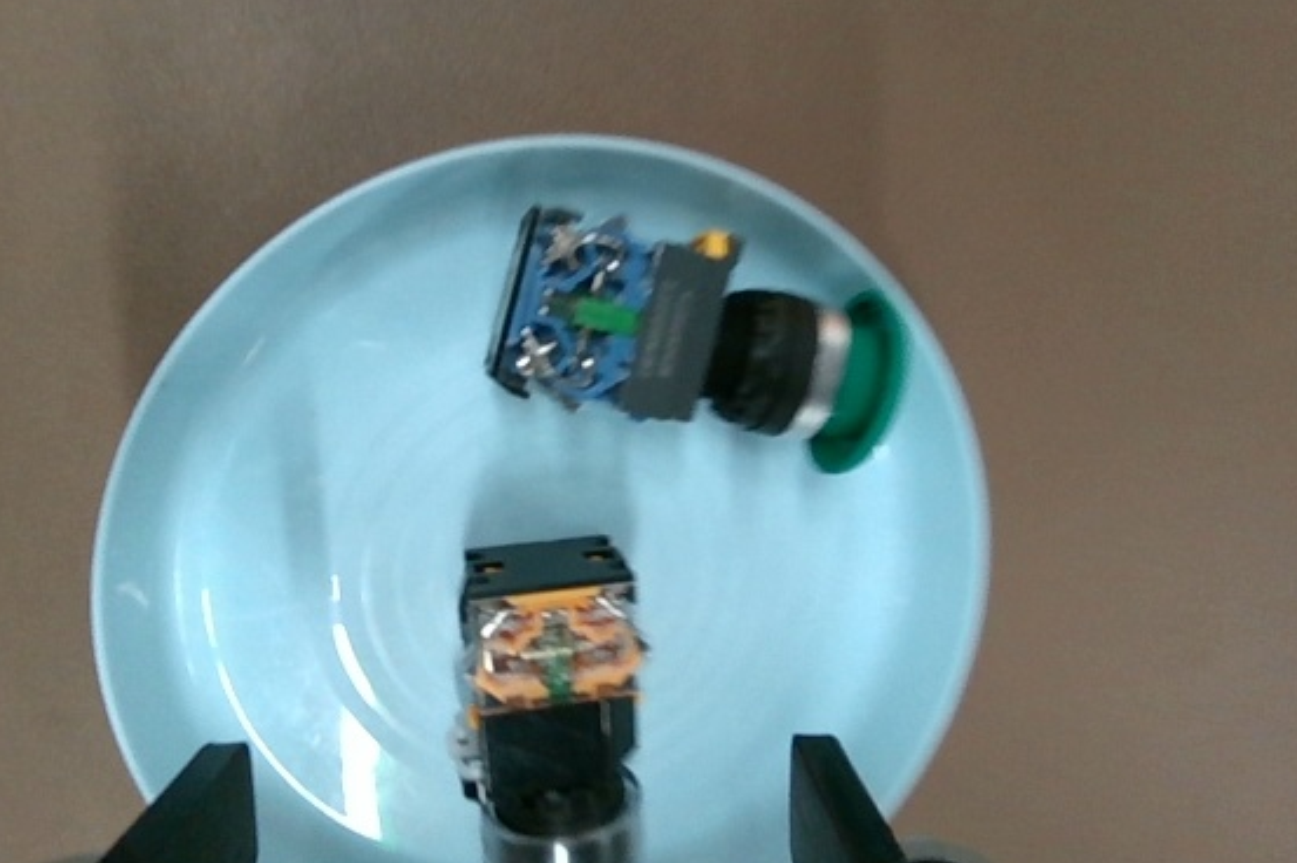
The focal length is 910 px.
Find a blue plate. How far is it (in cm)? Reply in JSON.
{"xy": [320, 451], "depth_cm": 18.8}
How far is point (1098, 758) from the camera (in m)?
0.241
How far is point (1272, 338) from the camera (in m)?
0.229
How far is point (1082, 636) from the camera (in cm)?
23.4
